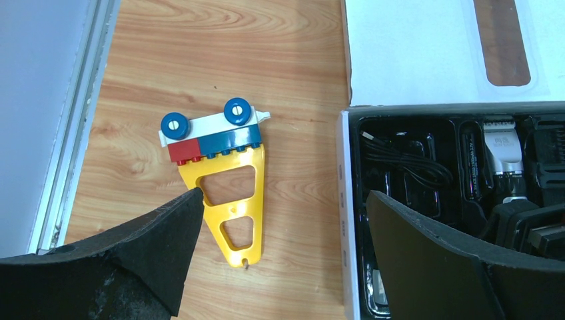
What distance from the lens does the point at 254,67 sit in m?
0.35

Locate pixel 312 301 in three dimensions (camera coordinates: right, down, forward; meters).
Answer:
(0.028, 0.153, 0.317)

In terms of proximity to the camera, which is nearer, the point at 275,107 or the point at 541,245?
the point at 541,245

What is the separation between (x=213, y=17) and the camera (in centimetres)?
36.3

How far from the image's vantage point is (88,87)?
0.38 m

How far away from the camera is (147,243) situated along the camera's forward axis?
0.09m

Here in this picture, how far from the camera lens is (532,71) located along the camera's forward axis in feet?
0.95

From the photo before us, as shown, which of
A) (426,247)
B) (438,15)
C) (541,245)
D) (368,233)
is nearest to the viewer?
(426,247)

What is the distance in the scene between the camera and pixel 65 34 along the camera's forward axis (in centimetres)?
37.8

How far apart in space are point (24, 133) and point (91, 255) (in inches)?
15.36

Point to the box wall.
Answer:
(342, 201)

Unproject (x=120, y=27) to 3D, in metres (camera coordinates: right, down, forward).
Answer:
(-0.213, -0.173, 0.362)

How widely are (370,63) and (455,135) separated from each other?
114mm

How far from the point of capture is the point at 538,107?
0.952 ft

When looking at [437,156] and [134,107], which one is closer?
[437,156]

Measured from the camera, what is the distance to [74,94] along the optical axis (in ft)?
1.25

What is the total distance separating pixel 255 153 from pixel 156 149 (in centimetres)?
12.5

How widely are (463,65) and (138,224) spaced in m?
0.32
